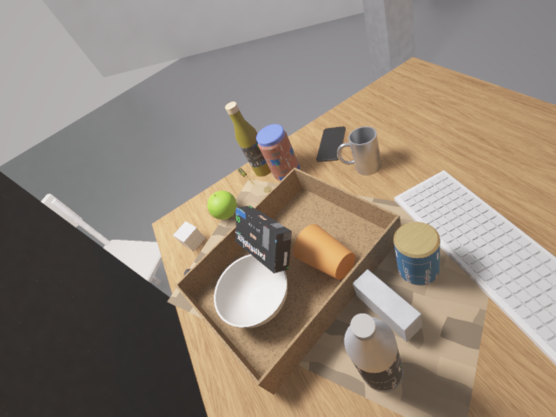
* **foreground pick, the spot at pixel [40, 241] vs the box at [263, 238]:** The box at [263, 238].
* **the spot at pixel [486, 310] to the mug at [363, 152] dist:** 40.7 centimeters.
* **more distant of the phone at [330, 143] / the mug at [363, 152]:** The phone.
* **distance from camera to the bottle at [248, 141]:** 87.8 centimeters.
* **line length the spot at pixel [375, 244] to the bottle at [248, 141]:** 44.3 centimeters.
